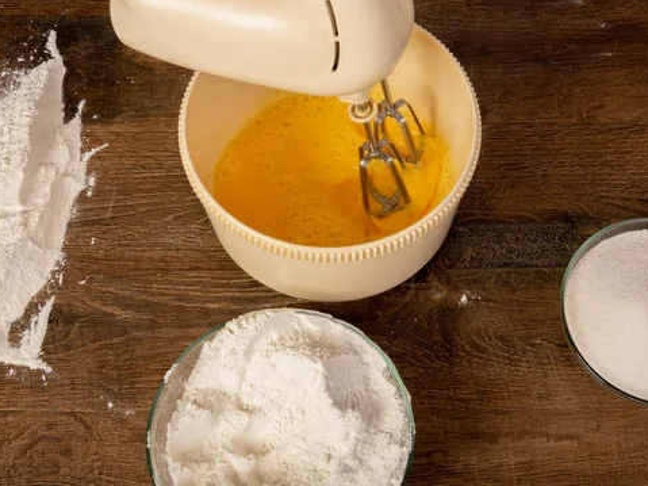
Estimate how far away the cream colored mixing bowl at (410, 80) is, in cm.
74.8
